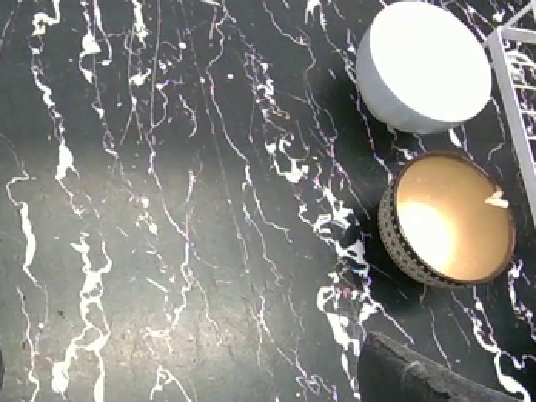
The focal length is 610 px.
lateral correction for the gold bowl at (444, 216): right
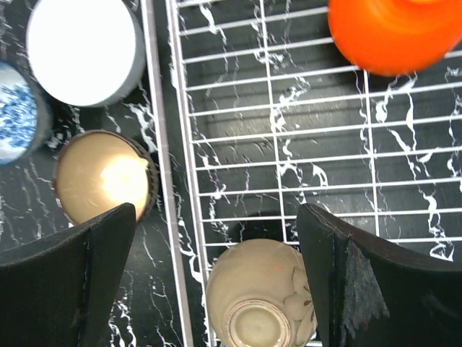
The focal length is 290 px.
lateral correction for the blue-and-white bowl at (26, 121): left
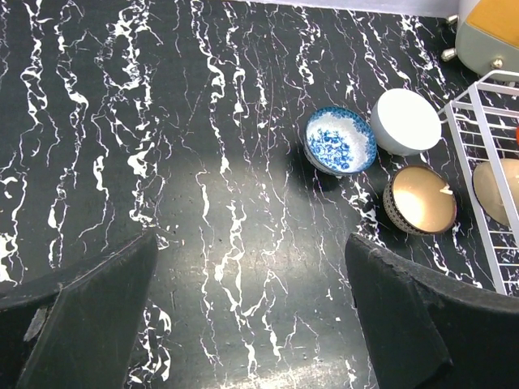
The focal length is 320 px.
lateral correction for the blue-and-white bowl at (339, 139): right
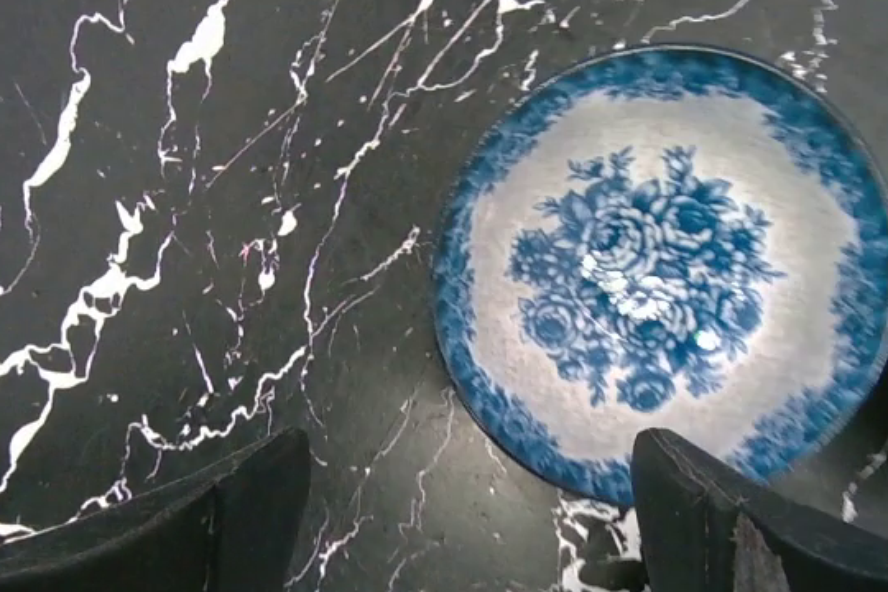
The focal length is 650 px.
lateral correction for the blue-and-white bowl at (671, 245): right
